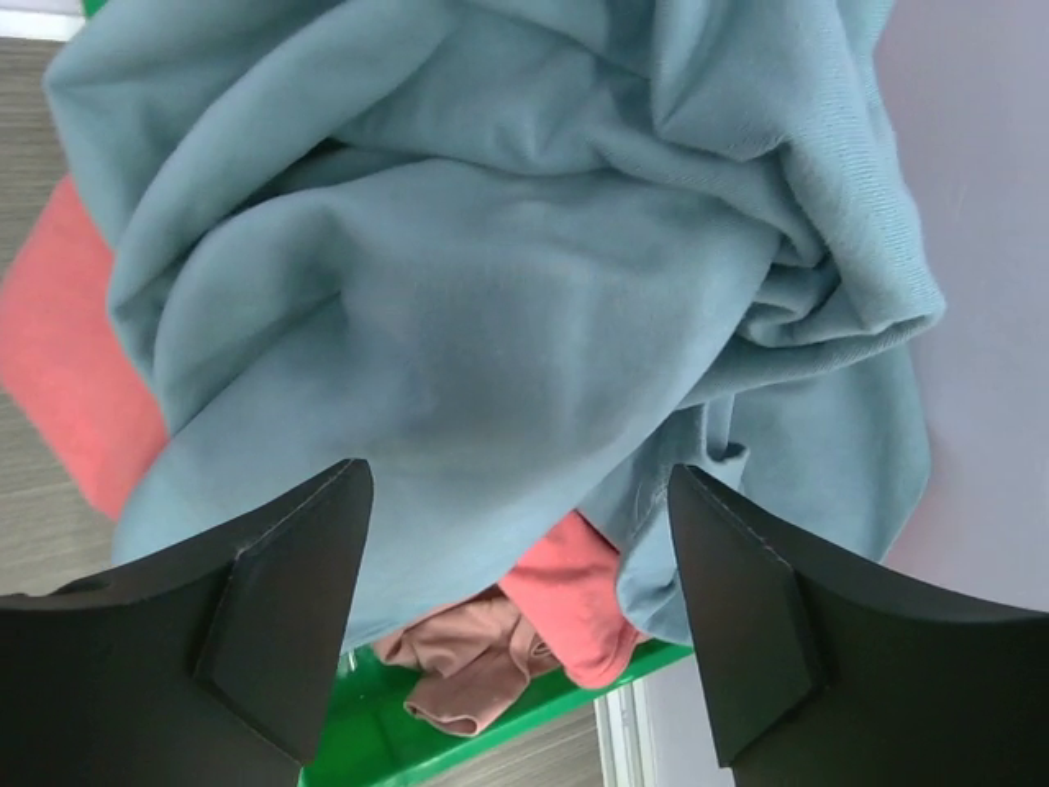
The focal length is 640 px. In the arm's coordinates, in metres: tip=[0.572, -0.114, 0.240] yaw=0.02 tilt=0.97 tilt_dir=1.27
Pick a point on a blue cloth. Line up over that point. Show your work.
Blue cloth: at (526, 254)
Where the gripper would land: (458, 458)
Gap right in the picture ≈ 0.003 m
Gap up in the picture ≈ 0.051 m
Picture right, in the arm's axes = (cos(yaw), sin(yaw)) = (cos(0.02), sin(0.02)) = (1.000, 0.020)
Picture up, in the arm's axes = (-sin(yaw), cos(yaw)) = (-0.020, 1.000)
Move = gap right * picture right + gap up * picture up = 0.003 * (1.000, 0.020) + 0.051 * (-0.020, 1.000) = (0.002, 0.051) m
Target = tip + move = (0.572, -0.114) + (0.002, 0.051) = (0.574, -0.063) m
Length of the move = sqrt(0.002^2 + 0.051^2) = 0.051 m
Lined up before moving (within 0.02 m)? 0.051 >= 0.02, so no
